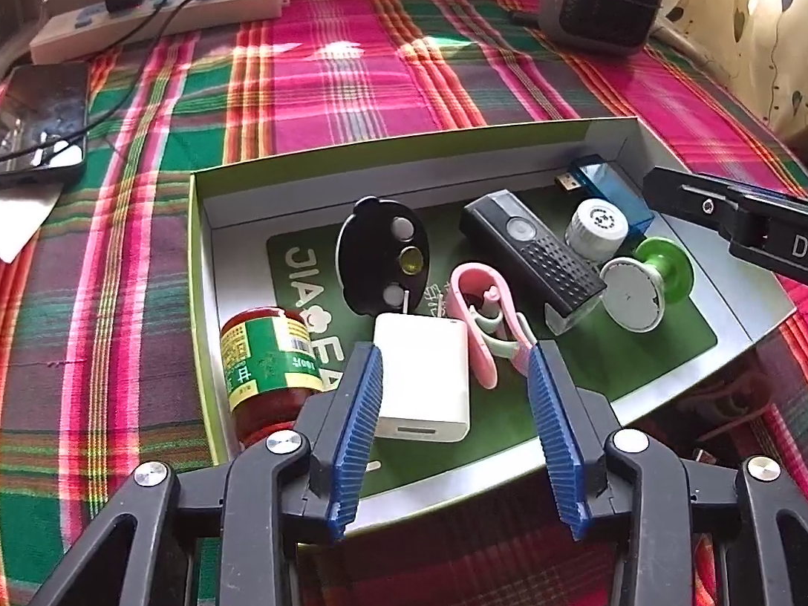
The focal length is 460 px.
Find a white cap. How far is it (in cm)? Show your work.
Location: (599, 229)
Edge pixels: (573, 215), (620, 244)
Size in the image = √((620 - 573)² + (244 - 215)²) = 55 px
Physical size ≈ 2.5 cm
Depth = focal length × physical size / size in the image = 460 × 2.5 / 55 = 20.9 cm
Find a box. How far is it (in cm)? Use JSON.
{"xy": [265, 222], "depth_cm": 19.4}
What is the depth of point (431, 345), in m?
0.15
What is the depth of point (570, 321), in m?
0.17
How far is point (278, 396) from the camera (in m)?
0.12
